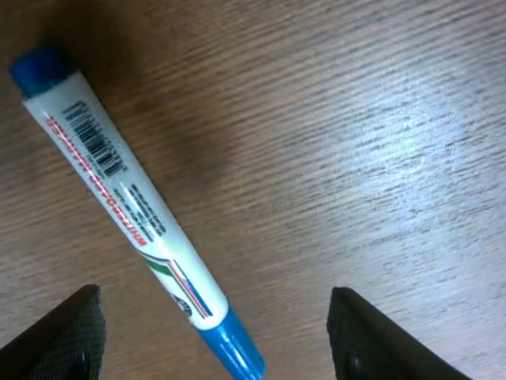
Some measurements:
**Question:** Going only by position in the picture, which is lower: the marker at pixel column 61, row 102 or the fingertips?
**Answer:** the fingertips

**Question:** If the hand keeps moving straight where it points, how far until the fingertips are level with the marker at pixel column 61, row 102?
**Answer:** 1.9 centimetres

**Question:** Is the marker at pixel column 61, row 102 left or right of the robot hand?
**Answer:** left

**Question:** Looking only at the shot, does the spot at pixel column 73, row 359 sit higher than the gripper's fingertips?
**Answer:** no

